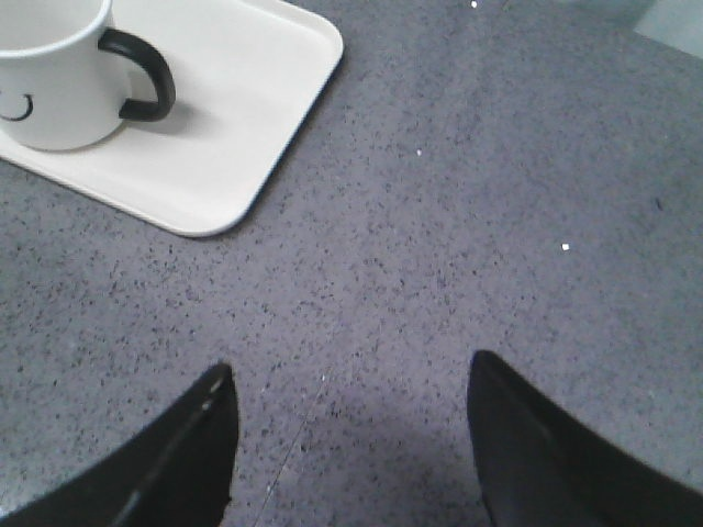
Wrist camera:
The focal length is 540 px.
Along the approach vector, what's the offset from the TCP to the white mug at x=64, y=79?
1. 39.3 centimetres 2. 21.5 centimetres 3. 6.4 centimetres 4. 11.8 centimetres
2
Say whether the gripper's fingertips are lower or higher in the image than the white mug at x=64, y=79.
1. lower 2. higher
1
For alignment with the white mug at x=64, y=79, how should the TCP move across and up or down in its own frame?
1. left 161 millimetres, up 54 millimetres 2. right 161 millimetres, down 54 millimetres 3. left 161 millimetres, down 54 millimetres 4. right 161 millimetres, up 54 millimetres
1
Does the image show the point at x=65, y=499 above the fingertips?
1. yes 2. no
2
